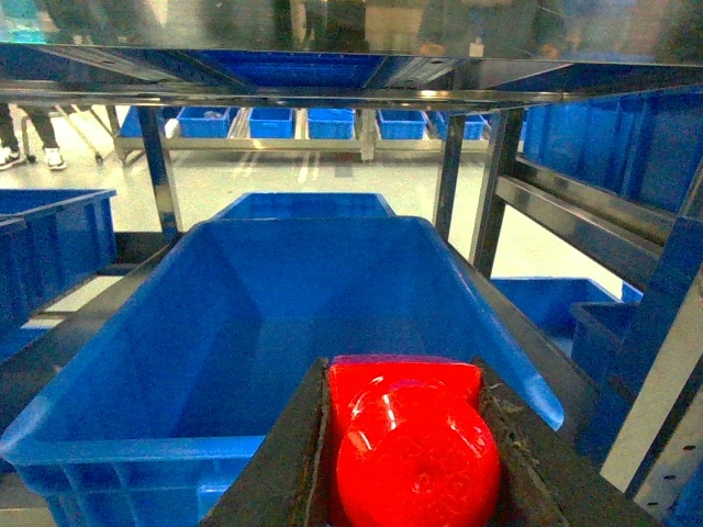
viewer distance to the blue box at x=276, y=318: 69.7 centimeters
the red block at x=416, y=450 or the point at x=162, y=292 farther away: the point at x=162, y=292
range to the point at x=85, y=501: 24.9 centimeters
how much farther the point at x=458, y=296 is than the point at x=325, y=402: 37.0 centimeters
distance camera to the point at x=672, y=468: 47.4 centimeters
